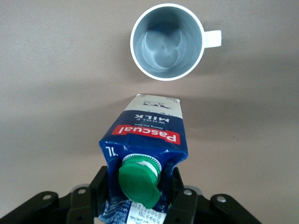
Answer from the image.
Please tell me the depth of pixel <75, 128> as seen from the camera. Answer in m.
0.343

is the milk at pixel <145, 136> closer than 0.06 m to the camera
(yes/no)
No

